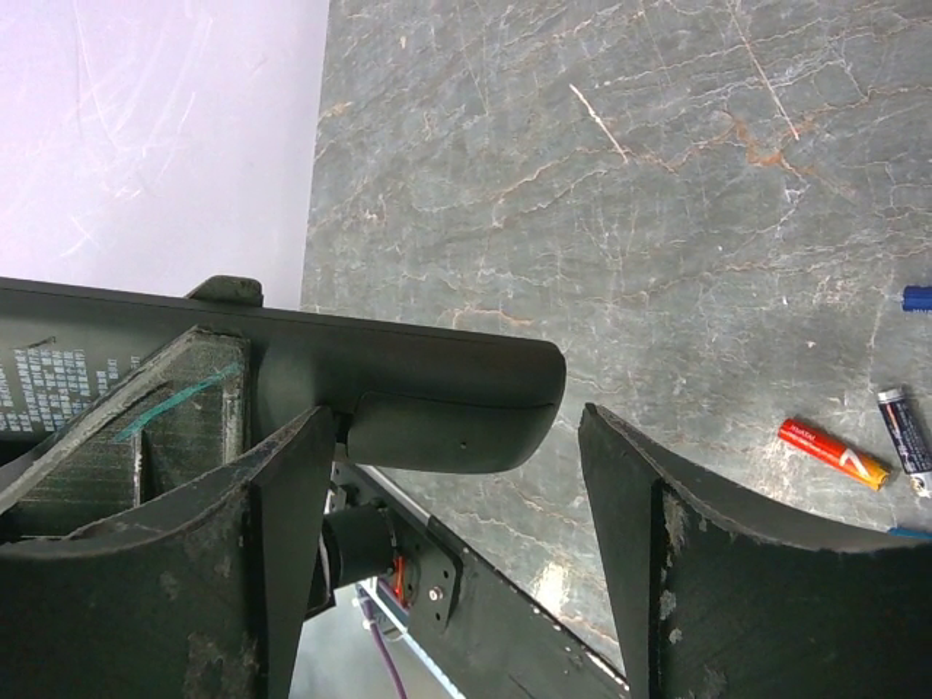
Operator: Sideways, where's the red-orange battery compared to the fingertips?
Robot: Right 16.8 cm
Operator: Project the fingertip-to-red-orange battery vector onto the approach axis: how long is it?
Robot: 2.6 cm
